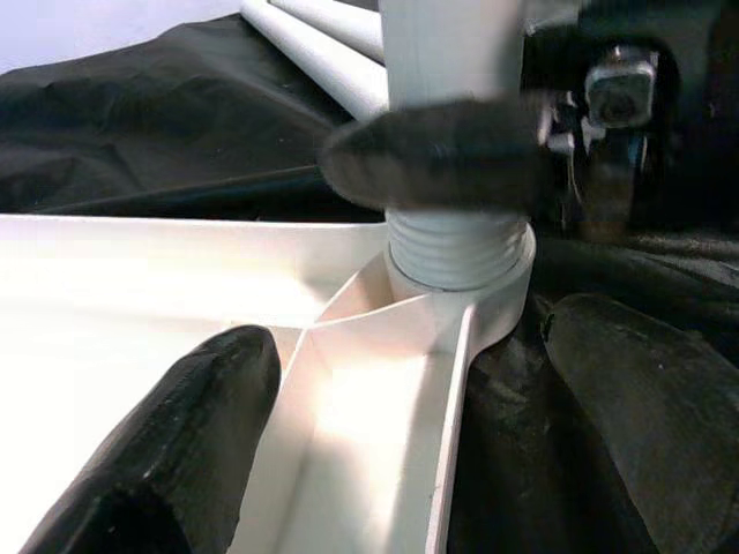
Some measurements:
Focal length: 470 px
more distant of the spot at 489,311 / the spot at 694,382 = the spot at 489,311
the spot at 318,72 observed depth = 0.296 m
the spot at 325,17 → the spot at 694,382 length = 0.367 m
